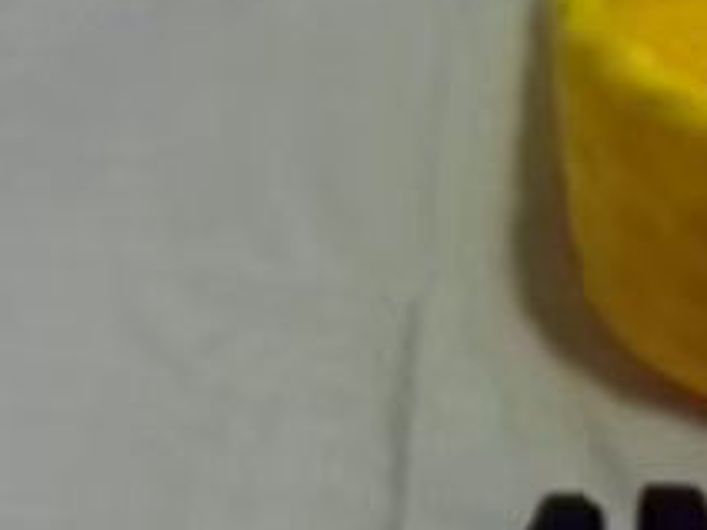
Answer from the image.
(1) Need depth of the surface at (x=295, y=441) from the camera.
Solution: About 13.0 inches.
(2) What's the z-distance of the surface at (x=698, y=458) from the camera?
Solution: About 12.9 inches.
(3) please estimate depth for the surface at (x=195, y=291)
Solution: About 14.2 inches.
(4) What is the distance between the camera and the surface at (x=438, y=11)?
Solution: About 17.8 inches.
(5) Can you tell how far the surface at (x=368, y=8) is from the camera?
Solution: About 17.7 inches.
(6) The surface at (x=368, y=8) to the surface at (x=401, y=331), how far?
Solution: About 5.7 inches.
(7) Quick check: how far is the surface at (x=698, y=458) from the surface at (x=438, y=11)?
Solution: About 7.7 inches.
